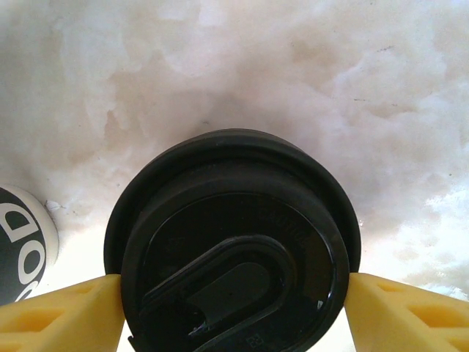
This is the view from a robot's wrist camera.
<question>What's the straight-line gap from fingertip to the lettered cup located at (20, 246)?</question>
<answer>Something like 4.0 inches.</answer>
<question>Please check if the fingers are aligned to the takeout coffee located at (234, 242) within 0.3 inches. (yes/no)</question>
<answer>no</answer>
